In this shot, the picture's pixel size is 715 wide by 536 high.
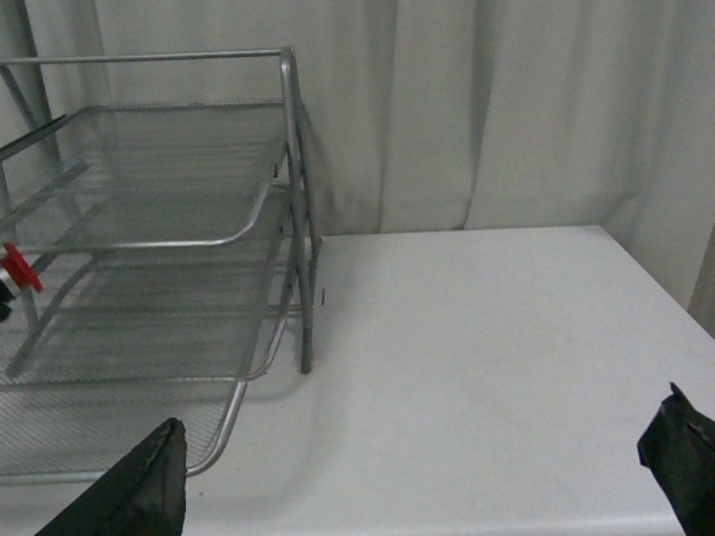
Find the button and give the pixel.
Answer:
(23,272)

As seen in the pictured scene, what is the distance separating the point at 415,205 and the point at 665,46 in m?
0.34

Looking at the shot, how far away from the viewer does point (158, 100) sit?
2.160 feet

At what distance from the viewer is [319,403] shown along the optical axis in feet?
1.59

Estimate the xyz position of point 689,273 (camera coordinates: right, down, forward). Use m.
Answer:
(0.427, 0.008, 0.734)

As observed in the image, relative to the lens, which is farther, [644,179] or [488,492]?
[644,179]

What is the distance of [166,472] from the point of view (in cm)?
8.7

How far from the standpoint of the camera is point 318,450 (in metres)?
0.44

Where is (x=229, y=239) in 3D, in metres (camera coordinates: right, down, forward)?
(-0.091, -0.020, 0.403)

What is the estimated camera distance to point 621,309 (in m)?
0.60

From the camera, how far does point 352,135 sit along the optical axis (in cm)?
69.4

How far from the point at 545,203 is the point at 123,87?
53.5 cm

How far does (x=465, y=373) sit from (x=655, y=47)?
1.481 ft

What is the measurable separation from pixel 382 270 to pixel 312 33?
0.909 ft

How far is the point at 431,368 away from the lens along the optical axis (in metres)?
0.53

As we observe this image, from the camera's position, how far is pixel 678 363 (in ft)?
1.72

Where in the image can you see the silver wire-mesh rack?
[135,229]

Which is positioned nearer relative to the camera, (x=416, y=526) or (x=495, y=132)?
(x=416, y=526)

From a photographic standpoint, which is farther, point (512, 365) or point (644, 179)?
point (644, 179)
